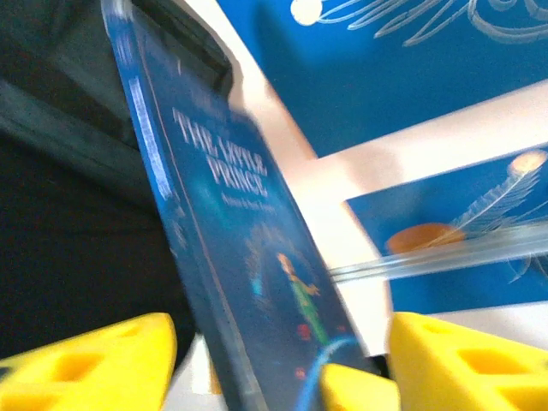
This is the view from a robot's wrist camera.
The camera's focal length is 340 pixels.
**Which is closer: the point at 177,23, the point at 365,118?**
the point at 177,23

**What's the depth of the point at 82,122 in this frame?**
0.245 meters

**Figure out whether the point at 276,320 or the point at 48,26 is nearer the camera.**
the point at 276,320

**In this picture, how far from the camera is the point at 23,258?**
0.230 meters

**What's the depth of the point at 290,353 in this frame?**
0.143 meters

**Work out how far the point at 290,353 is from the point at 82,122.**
0.218 meters

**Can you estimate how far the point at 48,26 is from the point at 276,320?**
0.254 meters

